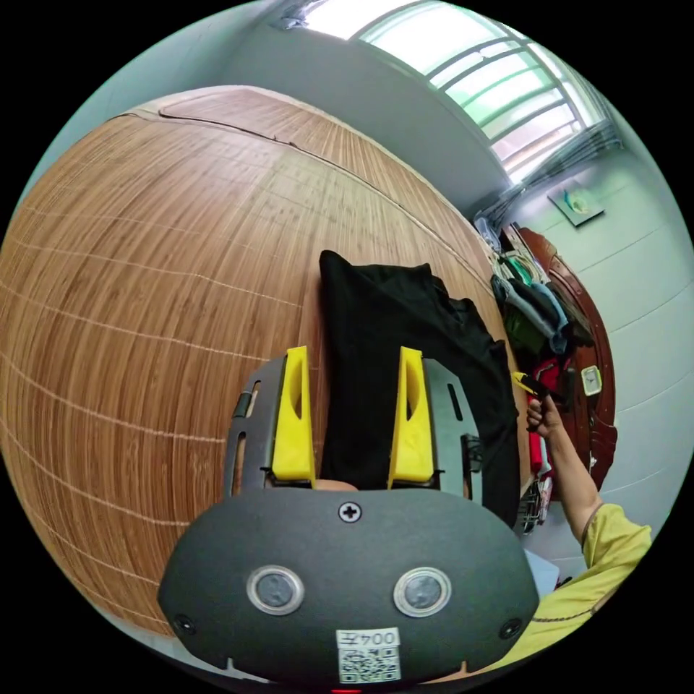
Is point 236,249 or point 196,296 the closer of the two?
point 196,296

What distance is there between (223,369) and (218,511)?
0.133 metres

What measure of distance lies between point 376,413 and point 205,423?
16.1 centimetres

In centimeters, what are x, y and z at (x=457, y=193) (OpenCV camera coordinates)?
(111.5, -163.7, 152.7)

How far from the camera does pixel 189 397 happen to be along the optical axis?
0.422 ft

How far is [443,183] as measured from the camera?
4.772 feet

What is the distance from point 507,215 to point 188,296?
2681mm

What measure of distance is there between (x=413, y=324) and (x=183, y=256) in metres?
0.297

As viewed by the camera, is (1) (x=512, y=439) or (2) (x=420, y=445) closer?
(2) (x=420, y=445)

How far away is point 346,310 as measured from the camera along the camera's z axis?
227mm

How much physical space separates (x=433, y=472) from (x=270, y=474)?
2.24 inches

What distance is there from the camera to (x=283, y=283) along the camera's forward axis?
8.20 inches

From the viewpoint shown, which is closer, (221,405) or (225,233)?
(221,405)

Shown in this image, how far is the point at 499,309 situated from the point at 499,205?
5.674ft

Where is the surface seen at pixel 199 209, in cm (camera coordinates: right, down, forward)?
(-18.1, -17.4, 16.9)

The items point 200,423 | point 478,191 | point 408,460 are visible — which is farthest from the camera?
point 478,191

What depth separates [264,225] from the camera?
0.707 feet

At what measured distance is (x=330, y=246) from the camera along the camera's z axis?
0.267 metres

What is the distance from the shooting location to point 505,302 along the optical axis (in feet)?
2.386

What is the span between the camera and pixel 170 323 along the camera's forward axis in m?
0.134

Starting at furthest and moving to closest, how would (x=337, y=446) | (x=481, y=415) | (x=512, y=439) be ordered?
(x=512, y=439) → (x=481, y=415) → (x=337, y=446)

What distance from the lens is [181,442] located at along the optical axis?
115 mm

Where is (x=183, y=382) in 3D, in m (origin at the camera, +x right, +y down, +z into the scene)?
(-0.130, 0.022, 0.130)
